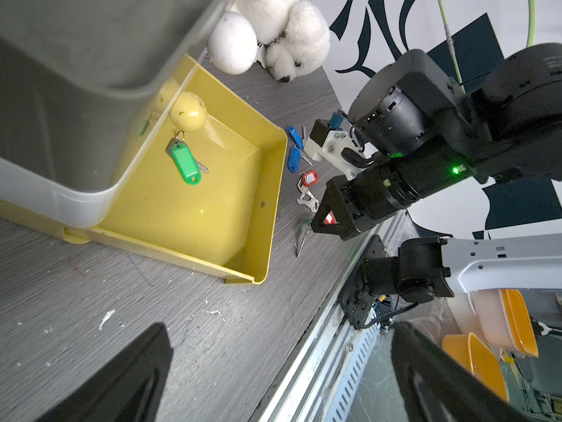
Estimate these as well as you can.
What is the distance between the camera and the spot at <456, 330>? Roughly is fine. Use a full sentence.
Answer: Relative to the camera, the spot at <456, 330> sits at a depth of 70 centimetres.
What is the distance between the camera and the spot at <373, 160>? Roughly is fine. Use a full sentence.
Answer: Relative to the camera, the spot at <373, 160> sits at a depth of 26 centimetres.
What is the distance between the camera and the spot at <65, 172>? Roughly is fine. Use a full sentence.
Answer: Relative to the camera, the spot at <65, 172> sits at a depth of 8 centimetres.
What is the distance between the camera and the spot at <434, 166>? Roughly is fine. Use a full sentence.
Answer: Relative to the camera, the spot at <434, 166> sits at a depth of 21 centimetres.
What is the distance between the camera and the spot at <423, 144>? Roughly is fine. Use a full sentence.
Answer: Relative to the camera, the spot at <423, 144> sits at a depth of 21 centimetres.
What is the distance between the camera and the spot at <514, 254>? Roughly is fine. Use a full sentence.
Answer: Relative to the camera, the spot at <514, 254> sits at a depth of 30 centimetres.
